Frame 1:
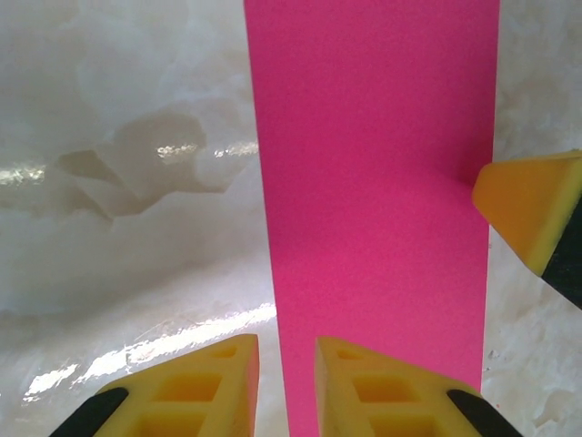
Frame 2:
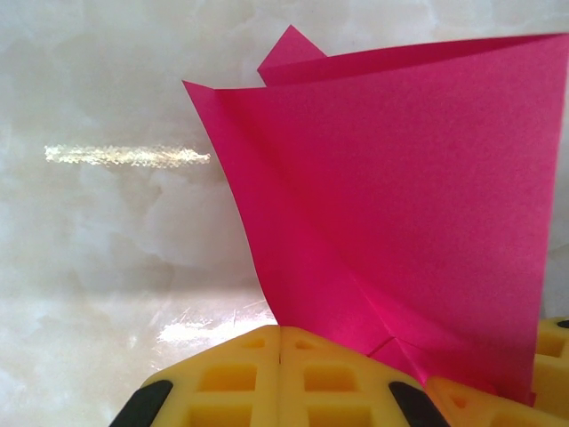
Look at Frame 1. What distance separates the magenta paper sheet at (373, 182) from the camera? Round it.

14 centimeters.

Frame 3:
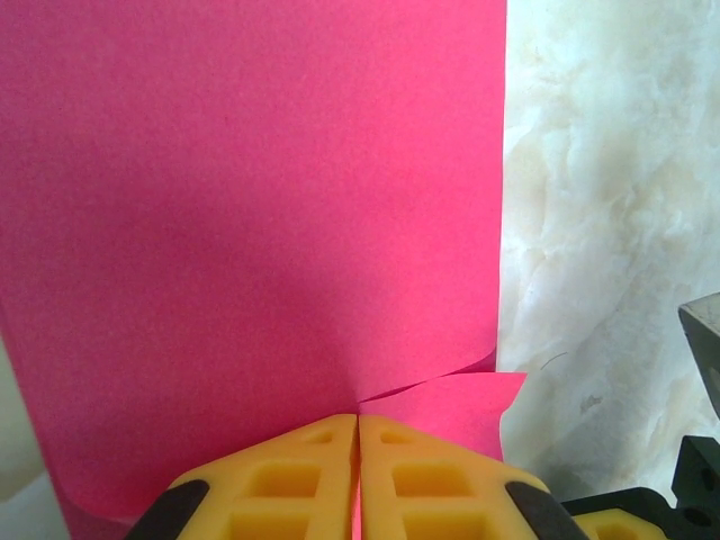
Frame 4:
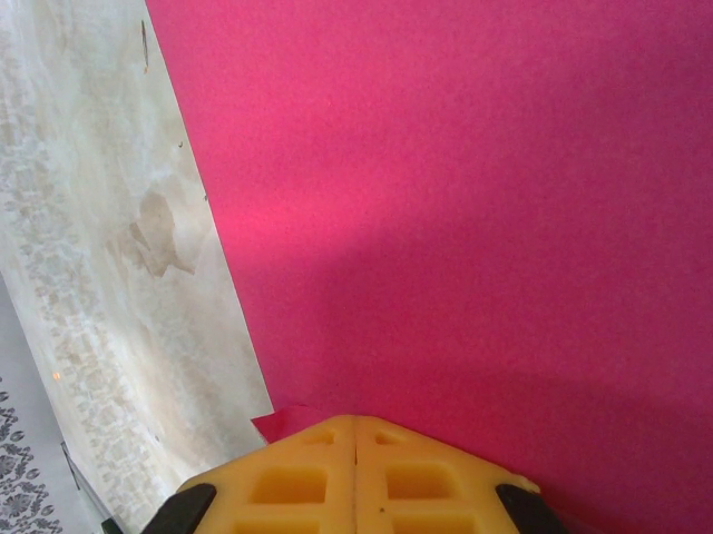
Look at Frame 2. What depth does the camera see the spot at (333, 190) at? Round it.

11 centimeters.

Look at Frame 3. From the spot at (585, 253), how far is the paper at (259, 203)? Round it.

10 centimeters.

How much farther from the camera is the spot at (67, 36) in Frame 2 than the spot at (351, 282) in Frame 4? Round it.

2 centimeters.

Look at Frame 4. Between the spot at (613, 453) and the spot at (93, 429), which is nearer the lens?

The spot at (613, 453).

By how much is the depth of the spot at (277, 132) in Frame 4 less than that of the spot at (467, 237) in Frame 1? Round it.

9 centimeters.

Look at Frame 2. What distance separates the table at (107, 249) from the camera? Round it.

11 centimeters.

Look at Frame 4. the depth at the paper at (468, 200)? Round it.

6 centimeters.

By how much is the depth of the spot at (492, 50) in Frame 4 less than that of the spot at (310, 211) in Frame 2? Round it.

6 centimeters.

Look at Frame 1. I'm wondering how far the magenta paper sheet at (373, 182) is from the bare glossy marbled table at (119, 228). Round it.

9 centimeters.

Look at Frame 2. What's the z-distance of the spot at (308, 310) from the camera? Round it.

12 centimeters.

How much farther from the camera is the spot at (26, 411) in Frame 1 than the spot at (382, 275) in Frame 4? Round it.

3 centimeters.

